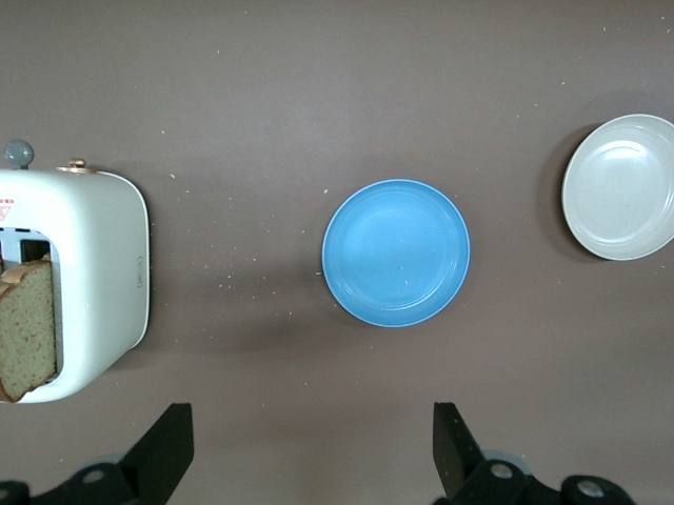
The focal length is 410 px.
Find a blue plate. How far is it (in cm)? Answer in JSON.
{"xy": [397, 253], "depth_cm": 55.7}
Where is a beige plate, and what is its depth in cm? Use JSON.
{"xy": [621, 187], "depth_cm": 56.7}
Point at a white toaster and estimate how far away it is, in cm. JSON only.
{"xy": [94, 283], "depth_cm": 38.9}
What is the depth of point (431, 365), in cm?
59.6
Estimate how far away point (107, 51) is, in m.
0.488
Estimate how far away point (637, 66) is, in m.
0.550
